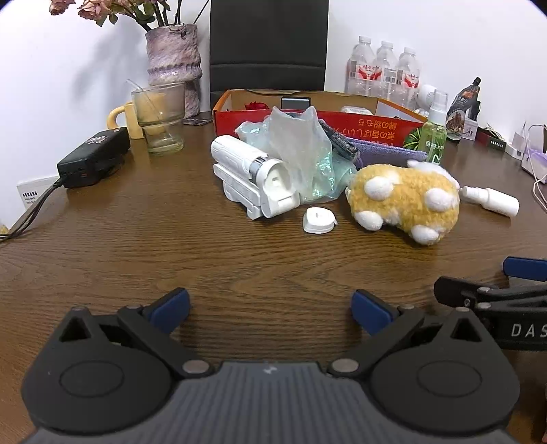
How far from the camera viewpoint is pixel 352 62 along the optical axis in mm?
517

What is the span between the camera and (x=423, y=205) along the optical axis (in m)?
0.172

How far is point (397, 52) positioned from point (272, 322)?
0.729 metres

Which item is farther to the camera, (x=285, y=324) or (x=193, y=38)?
(x=193, y=38)

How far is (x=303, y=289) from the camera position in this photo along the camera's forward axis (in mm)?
162

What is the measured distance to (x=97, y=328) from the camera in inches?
2.66

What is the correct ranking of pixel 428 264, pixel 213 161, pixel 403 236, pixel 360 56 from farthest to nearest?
pixel 360 56 → pixel 213 161 → pixel 403 236 → pixel 428 264

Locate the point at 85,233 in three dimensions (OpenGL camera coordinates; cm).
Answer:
(-18.5, -0.4, -20.4)

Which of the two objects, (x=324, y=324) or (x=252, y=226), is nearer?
(x=324, y=324)

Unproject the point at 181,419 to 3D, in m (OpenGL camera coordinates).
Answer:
(-0.019, -0.039, -0.039)

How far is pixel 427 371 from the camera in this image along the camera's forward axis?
0.162ft

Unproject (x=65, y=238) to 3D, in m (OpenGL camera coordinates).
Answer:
(-0.211, -0.010, -0.197)

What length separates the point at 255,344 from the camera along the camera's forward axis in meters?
0.131

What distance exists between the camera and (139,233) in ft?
0.673

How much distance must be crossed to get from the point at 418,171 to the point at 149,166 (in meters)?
0.324

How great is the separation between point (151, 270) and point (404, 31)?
77.3 centimetres

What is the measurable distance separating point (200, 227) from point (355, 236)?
0.430 ft

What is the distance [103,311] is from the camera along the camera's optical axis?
5.49 inches

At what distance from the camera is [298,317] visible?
14.6cm

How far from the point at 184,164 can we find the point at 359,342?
0.294 meters

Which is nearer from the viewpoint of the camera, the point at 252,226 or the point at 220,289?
the point at 220,289

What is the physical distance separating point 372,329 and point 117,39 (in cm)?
82.3

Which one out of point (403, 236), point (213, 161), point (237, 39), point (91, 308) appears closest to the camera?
point (91, 308)
